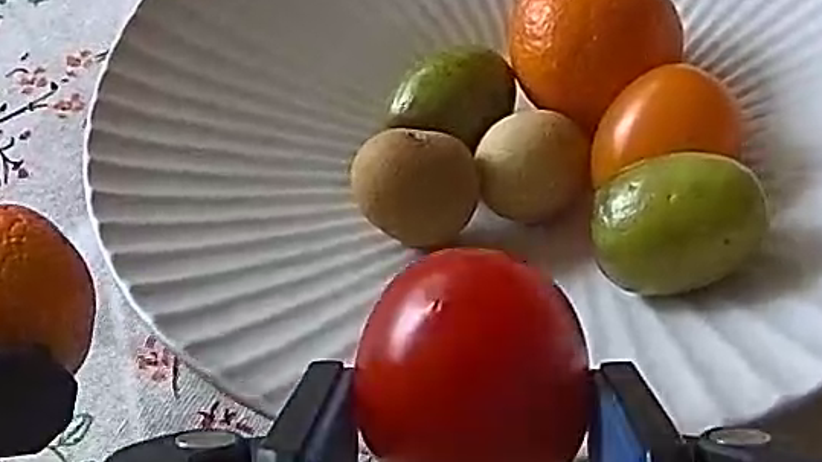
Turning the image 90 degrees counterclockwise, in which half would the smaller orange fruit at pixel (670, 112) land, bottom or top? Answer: Top
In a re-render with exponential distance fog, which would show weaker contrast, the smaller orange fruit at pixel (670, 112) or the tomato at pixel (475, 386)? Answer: The smaller orange fruit
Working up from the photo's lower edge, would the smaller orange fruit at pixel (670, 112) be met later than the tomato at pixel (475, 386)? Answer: Yes
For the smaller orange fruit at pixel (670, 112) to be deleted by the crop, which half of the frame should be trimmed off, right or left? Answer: Right
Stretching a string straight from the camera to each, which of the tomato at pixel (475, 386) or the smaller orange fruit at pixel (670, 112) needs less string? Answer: The tomato
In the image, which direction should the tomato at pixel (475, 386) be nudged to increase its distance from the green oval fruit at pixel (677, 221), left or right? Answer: Left
